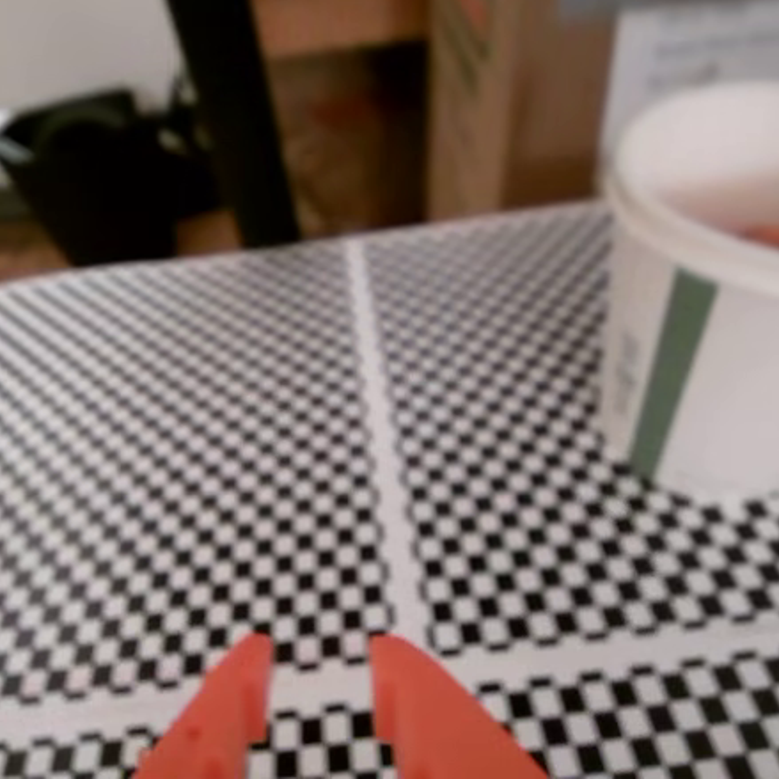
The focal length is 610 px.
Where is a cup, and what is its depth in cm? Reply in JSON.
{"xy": [755, 355], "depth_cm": 15.2}
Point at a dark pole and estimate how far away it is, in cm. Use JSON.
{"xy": [222, 87], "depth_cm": 26.8}
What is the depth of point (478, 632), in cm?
17.0
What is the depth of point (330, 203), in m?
1.128
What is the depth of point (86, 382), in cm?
24.3
